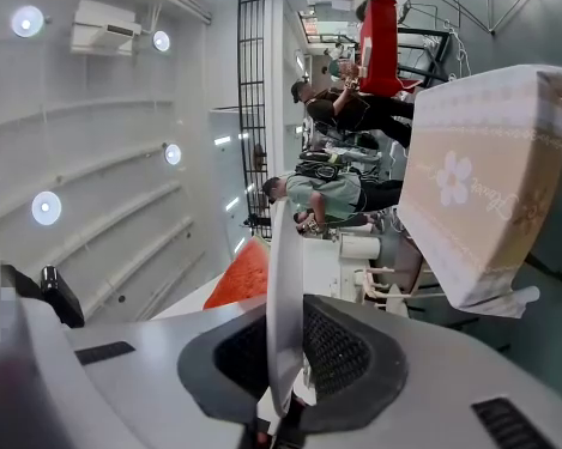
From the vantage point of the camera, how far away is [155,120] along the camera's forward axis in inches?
165.04

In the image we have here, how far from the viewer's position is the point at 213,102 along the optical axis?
15.300 ft

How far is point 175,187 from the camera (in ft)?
17.859

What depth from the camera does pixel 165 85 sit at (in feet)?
13.235

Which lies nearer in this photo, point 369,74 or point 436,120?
point 436,120

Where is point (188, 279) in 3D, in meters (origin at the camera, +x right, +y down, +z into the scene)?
(-3.390, 2.047, 6.292)

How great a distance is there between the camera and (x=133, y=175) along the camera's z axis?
4.148 m

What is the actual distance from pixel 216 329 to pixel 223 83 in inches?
241.46

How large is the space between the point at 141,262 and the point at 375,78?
638.2cm

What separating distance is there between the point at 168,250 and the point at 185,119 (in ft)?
13.943

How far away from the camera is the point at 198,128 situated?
198.91 inches

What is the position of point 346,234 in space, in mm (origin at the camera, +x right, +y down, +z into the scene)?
(1233, 193, 3264)

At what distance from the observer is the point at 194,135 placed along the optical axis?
5.169 meters

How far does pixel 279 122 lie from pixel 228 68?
2.278 m

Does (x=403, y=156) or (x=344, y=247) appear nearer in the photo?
(x=403, y=156)

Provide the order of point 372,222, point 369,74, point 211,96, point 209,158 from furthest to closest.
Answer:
point 209,158 → point 211,96 → point 372,222 → point 369,74

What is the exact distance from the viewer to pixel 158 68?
3586mm
